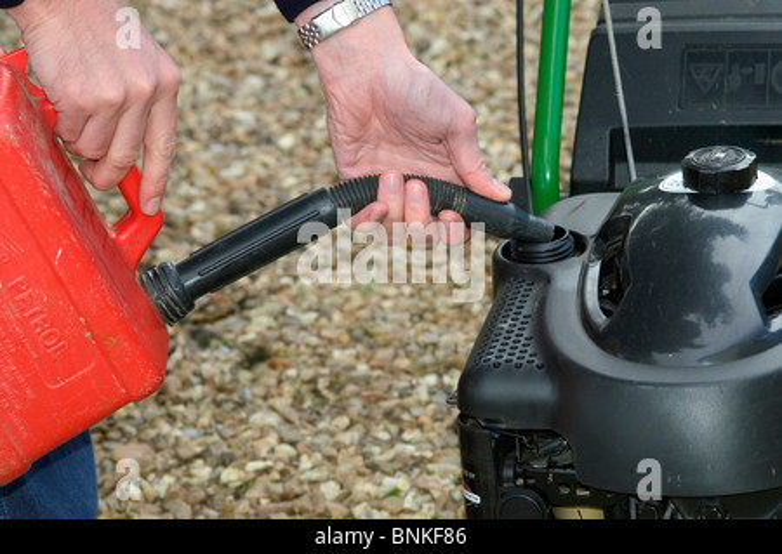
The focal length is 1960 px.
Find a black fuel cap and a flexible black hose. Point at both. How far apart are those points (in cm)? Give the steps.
Black fuel cap: at (720, 169), depth: about 140.9 cm
Flexible black hose: at (298, 235), depth: about 143.4 cm
Difference in the image plane: about 30.8 cm
Depth difference = 143.4 - 140.9 = 2.5 cm
Total distance = sqrt(difference in the image plane^2 + depth difference^2) = sqrt(30.8^2 + 2.5^2) = 30.9 cm
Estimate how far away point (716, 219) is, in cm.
138.6
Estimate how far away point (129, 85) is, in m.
1.413
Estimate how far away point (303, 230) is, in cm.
143.5
